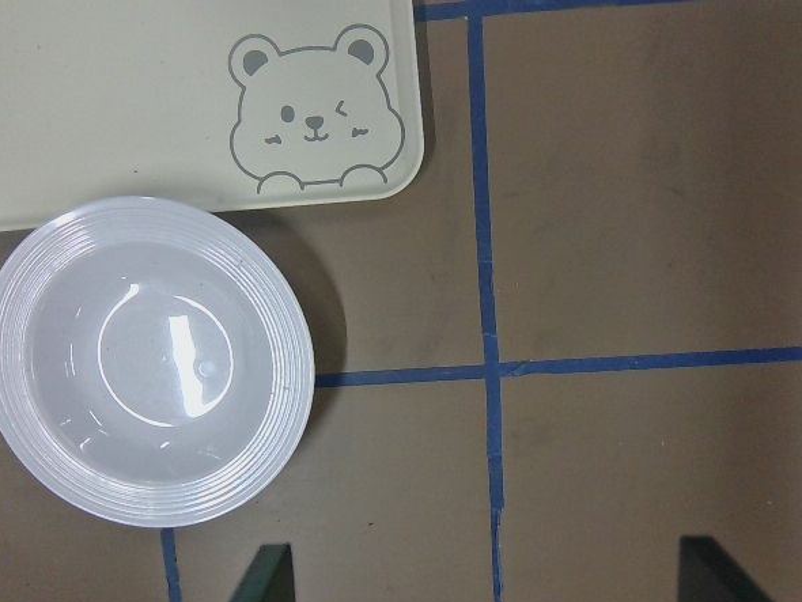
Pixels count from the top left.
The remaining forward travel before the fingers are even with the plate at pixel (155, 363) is 28 cm.
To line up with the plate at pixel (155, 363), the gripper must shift left.
